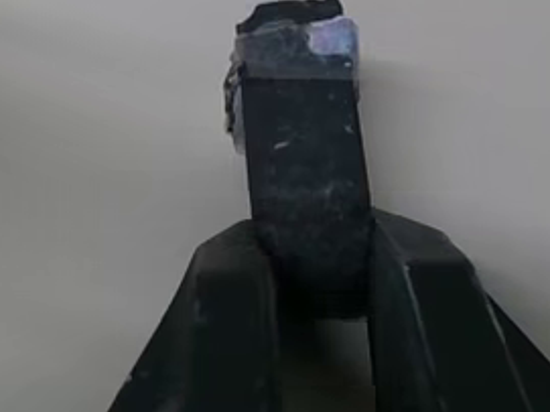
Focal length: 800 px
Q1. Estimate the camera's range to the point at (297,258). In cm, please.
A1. Roughly 9.0 centimetres from the viewpoint.

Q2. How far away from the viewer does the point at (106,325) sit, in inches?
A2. The depth is 4.1 inches.

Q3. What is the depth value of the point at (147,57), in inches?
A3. About 4.8 inches.

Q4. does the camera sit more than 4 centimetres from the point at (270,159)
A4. Yep.

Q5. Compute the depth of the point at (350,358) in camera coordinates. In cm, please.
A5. I'd say 9.5 centimetres.

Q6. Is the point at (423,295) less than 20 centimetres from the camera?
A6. Yep.

